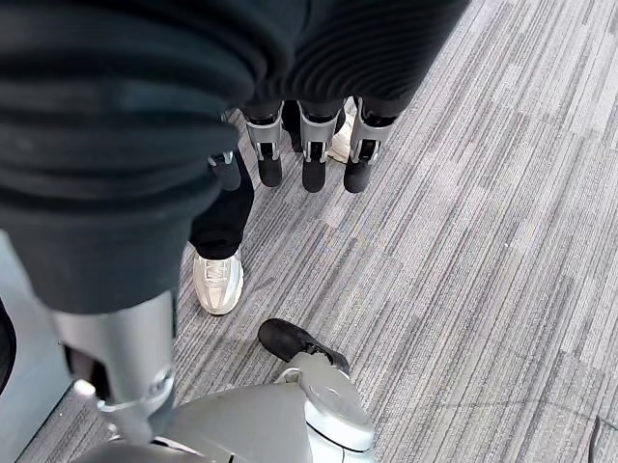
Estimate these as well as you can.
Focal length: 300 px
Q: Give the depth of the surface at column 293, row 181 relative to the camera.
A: Approximately 72.0 centimetres.
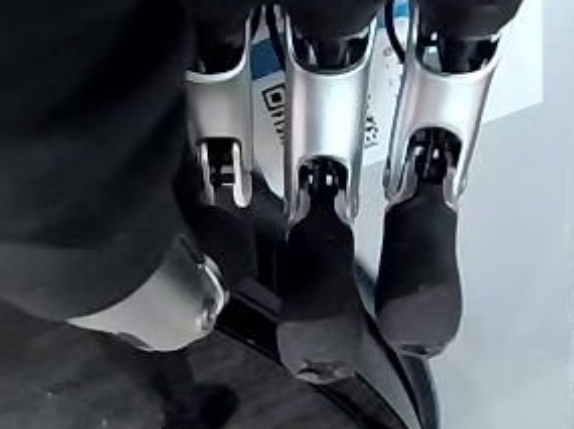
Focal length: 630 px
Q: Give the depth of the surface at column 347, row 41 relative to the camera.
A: Approximately 10.5 centimetres.
